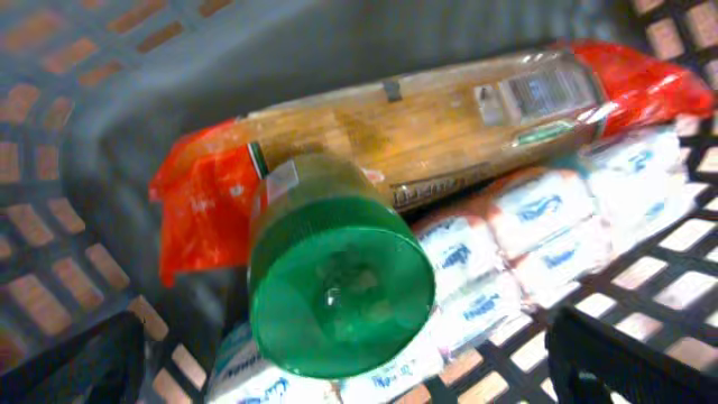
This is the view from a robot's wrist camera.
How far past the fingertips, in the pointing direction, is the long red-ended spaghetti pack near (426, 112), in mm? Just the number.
120

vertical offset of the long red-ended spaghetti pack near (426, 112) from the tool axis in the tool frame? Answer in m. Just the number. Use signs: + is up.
+0.031

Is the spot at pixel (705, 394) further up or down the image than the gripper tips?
Down

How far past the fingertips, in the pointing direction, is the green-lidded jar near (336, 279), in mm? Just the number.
12

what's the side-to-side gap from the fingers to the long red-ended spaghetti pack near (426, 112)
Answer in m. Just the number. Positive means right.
+0.035

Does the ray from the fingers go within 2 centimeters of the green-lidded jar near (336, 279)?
Yes

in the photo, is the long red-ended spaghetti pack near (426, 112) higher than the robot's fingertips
Yes

